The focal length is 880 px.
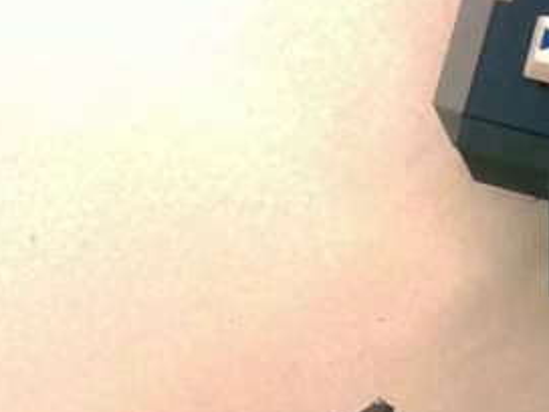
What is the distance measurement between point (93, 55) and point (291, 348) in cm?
15.0

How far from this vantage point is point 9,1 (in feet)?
1.354

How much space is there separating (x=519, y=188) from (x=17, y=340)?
0.730ft

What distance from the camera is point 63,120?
400mm

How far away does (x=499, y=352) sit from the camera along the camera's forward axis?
0.337 m

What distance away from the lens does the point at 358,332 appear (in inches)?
13.97

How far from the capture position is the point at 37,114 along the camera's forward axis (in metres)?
0.404

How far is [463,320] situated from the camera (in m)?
0.343

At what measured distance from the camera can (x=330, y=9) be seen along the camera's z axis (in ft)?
1.218

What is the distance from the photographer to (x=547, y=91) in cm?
25.9

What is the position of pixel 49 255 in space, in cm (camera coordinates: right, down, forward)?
(-9.2, 2.2, 39.7)

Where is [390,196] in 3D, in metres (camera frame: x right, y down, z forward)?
(0.048, -0.004, 0.356)

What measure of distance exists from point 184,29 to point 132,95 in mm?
36

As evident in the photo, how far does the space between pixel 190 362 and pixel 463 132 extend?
16.7cm

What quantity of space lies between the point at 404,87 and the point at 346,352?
111 mm

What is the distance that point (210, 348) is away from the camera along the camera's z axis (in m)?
0.372

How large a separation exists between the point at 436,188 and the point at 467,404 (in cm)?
8.8

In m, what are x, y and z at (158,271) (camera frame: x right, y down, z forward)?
(-0.046, 0.028, 0.382)
